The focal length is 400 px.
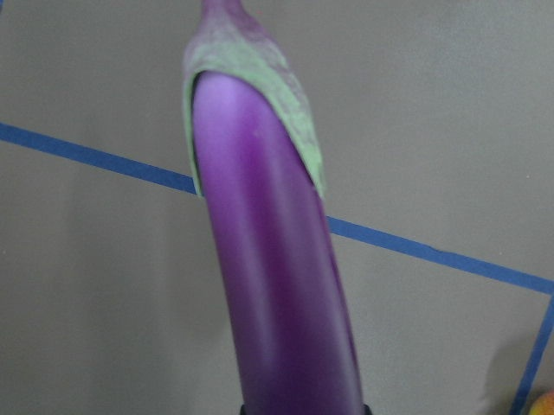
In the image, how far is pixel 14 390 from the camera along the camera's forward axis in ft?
0.851

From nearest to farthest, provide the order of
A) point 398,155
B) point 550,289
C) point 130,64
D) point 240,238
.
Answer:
point 240,238 → point 130,64 → point 398,155 → point 550,289

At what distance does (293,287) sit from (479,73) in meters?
0.213

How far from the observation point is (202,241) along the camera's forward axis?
0.842 ft

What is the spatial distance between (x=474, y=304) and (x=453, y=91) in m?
0.146

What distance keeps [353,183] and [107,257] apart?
163mm

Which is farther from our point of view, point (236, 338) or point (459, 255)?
point (459, 255)

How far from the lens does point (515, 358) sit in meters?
0.286

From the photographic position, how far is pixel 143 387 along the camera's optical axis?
0.265 metres

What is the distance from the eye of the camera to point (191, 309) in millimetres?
261

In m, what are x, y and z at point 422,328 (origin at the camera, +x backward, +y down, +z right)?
(-0.277, 0.082, 0.101)

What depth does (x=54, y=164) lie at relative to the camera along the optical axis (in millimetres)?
244

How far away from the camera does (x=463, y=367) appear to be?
283mm

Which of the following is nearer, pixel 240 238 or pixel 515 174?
pixel 240 238

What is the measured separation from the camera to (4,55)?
23.4 cm

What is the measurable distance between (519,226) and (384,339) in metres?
0.120

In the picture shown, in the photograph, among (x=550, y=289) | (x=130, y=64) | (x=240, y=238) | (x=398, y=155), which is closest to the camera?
(x=240, y=238)

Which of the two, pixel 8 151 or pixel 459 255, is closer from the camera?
pixel 8 151

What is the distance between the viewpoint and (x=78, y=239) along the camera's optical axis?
0.821ft

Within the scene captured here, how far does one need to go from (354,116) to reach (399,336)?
153 mm

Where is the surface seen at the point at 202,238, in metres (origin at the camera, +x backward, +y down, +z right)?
(-0.256, 0.018, -0.048)

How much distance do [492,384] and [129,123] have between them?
0.305m

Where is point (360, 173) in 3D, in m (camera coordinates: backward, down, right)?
(-0.260, -0.023, 0.054)
